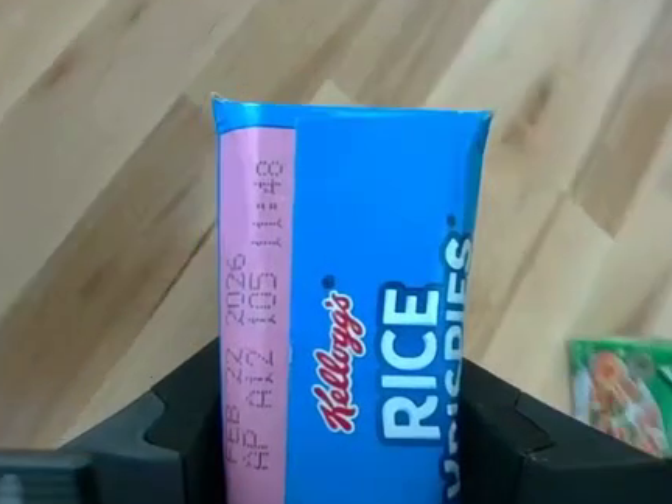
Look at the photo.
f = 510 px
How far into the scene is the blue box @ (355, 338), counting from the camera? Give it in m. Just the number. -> 0.065
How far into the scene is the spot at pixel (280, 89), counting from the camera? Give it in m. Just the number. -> 0.218
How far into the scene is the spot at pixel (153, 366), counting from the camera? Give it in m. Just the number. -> 0.189
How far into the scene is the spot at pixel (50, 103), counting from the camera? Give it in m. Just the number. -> 0.179
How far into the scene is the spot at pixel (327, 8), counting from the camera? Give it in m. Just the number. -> 0.230
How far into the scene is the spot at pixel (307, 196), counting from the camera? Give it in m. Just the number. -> 0.065
